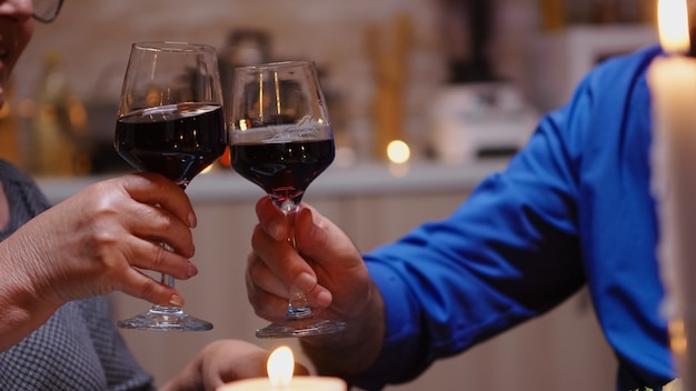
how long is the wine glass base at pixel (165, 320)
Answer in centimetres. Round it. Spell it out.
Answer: Seven centimetres
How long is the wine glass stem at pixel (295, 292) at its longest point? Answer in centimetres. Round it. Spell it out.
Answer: Nine centimetres
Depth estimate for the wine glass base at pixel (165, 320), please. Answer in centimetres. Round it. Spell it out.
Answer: One hundred nine centimetres
